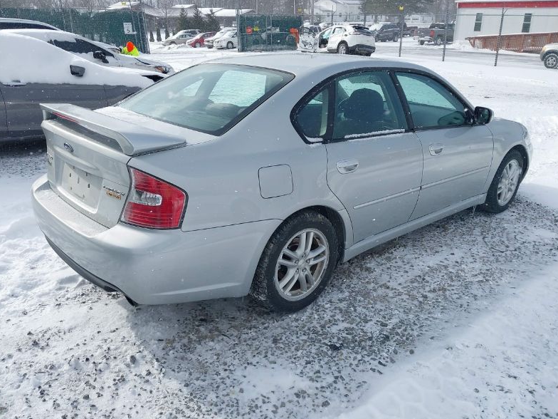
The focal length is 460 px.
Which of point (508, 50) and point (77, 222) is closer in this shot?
point (77, 222)

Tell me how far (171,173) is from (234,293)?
2.67 feet

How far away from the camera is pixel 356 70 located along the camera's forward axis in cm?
326

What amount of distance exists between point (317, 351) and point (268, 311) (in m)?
0.50

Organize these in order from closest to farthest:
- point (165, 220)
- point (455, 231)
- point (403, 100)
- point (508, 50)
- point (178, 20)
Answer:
point (165, 220)
point (403, 100)
point (455, 231)
point (508, 50)
point (178, 20)

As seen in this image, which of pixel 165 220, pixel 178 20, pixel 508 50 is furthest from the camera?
pixel 178 20

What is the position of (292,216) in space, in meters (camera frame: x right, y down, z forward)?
(0.08, 0.05, 2.78)

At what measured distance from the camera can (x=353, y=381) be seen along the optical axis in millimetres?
2440

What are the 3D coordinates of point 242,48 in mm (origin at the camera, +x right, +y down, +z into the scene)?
(-2251, -9916, 28353)

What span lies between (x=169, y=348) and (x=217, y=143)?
1.21 metres

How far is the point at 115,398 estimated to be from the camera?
2.32 metres

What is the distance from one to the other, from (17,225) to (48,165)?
1.24m

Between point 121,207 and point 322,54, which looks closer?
point 121,207

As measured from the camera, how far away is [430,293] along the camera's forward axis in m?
3.29

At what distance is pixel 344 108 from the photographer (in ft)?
10.3

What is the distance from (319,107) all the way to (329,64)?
0.40 metres

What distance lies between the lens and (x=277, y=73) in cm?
307

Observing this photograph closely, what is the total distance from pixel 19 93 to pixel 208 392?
16.4ft

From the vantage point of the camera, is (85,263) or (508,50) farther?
(508,50)

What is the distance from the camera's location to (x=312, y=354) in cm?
264

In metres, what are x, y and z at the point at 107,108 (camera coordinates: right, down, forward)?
(-1.28, -0.75, 3.44)

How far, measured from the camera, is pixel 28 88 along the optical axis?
5808 mm

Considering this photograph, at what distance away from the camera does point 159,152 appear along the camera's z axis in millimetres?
2374
